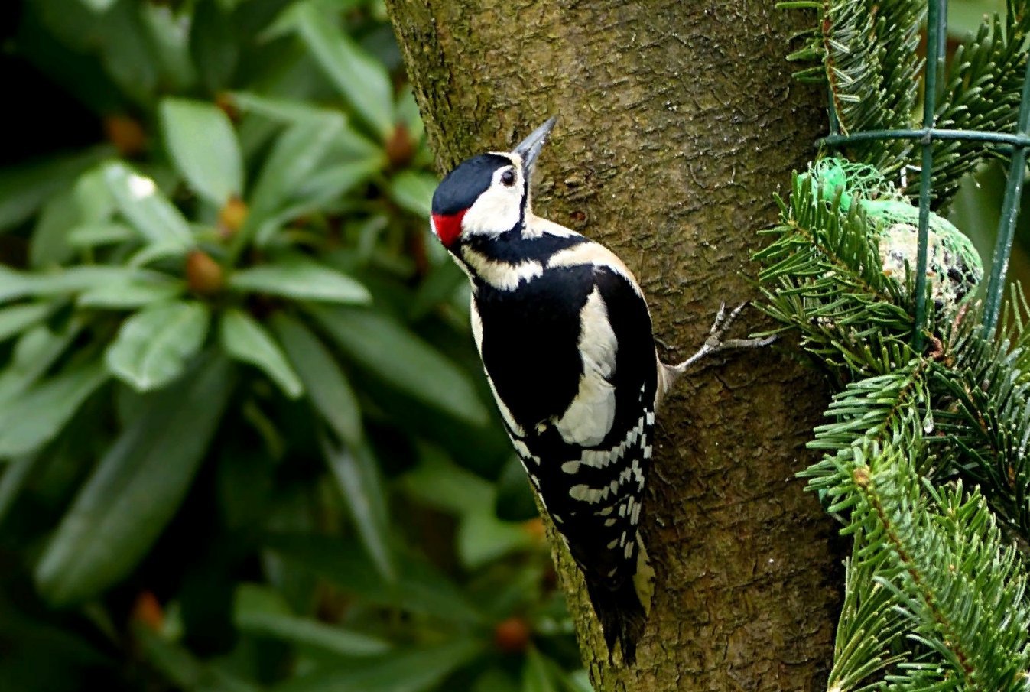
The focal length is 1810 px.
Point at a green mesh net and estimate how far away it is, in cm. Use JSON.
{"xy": [901, 231], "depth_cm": 66.2}
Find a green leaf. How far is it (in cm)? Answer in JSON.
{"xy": [134, 488], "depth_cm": 93.7}
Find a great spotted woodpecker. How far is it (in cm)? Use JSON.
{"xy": [567, 368], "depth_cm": 72.7}
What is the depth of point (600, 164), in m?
0.68
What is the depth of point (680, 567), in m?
0.67
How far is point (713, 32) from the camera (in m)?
0.67
